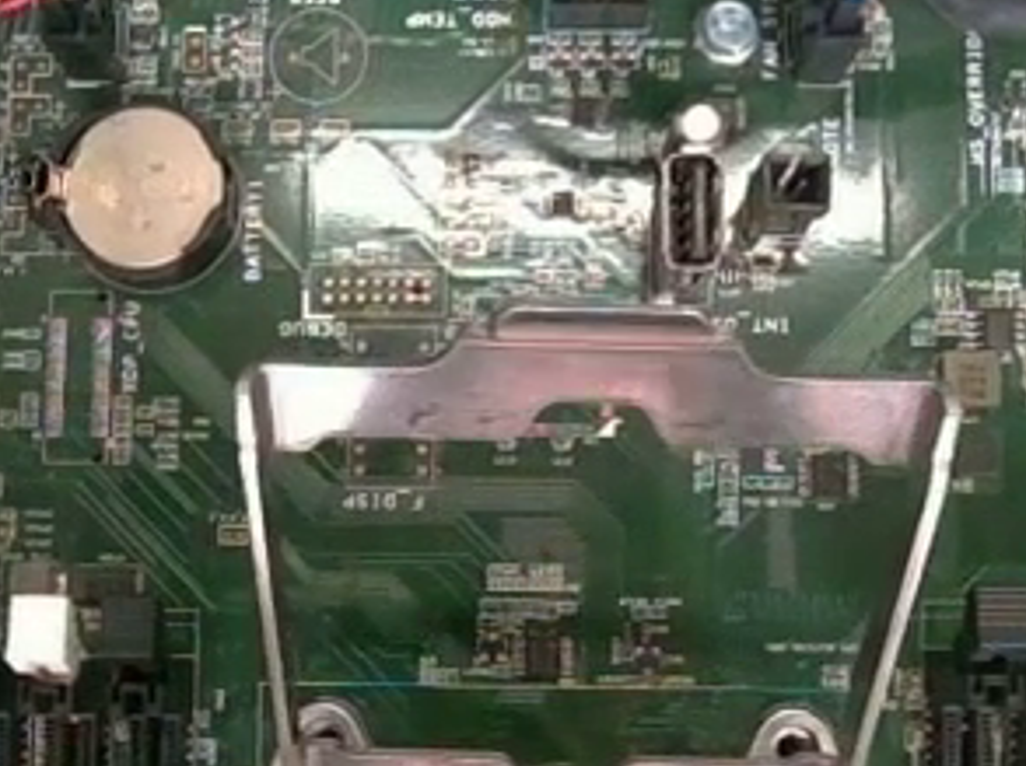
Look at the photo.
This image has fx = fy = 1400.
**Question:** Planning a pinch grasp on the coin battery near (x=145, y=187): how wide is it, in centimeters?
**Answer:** 2.3

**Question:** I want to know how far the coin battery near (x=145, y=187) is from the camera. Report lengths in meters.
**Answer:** 0.166

